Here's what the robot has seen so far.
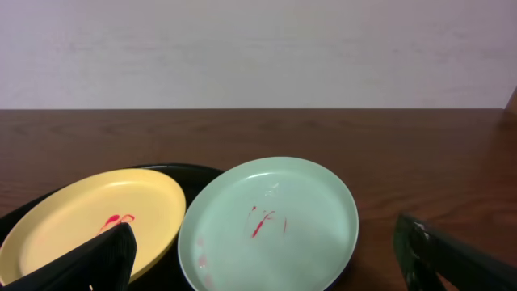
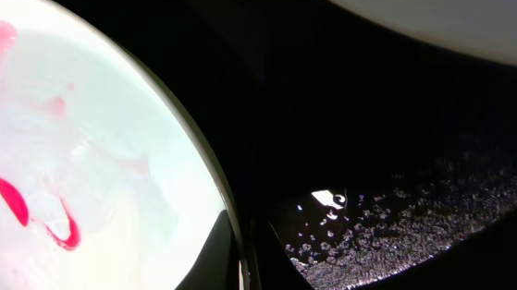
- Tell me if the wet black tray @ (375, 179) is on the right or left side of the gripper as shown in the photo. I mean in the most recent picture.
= right
